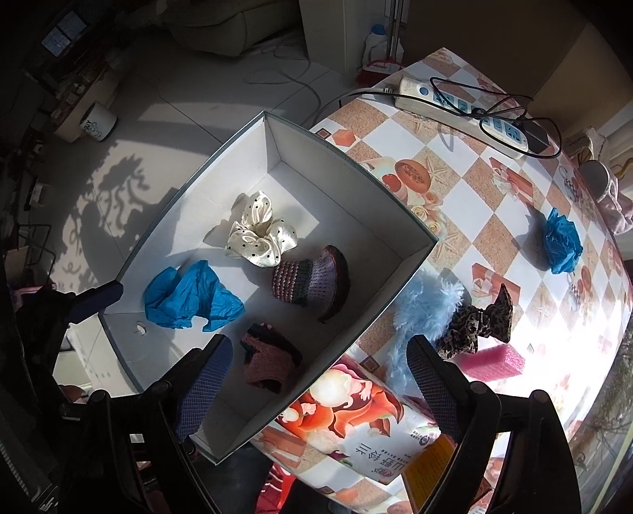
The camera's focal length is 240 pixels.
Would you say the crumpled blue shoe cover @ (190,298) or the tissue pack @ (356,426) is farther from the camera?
crumpled blue shoe cover
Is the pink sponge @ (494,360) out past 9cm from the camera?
yes
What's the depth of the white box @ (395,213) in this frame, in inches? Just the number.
7.7
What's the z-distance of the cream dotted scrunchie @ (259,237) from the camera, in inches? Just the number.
9.5
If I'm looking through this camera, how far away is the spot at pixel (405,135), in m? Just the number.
0.286
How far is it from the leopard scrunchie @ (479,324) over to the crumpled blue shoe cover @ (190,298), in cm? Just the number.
32.3
